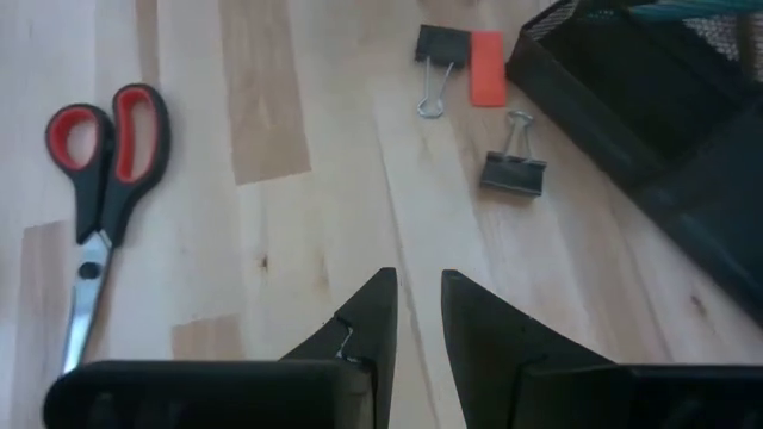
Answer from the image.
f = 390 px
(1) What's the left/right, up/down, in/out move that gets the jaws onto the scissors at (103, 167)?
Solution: 7.0 in to the left; 0.1 in up; 5.0 in forward.
